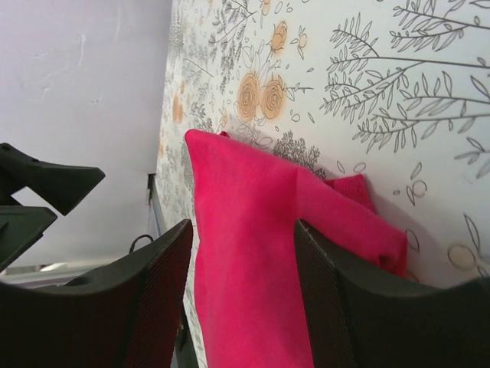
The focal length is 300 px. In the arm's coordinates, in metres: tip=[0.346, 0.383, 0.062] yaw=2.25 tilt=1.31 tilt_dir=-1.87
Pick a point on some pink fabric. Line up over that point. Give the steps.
Pink fabric: pixel (253, 195)
Going straight down, the gripper lands at: (288, 224)
Error right in the picture ≈ -0.021 m
Error up in the picture ≈ 0.016 m
Picture right, in the arm's axes = (cos(yaw), sin(yaw)) = (cos(2.25), sin(2.25)) = (-0.628, 0.778)
Picture up, in the arm's axes = (-sin(yaw), cos(yaw)) = (-0.778, -0.628)
Move = error right × picture right + error up × picture up = -0.021 × (-0.628, 0.778) + 0.016 × (-0.778, -0.628) = (0.001, -0.026) m
Goal = tip + move = (0.346, 0.383) + (0.001, -0.026) = (0.347, 0.357) m
Length of the move = √(0.001² + (-0.026)²) = 0.026 m
Lined up already (within 0.02 m)? 0.026 ≥ 0.02, so no
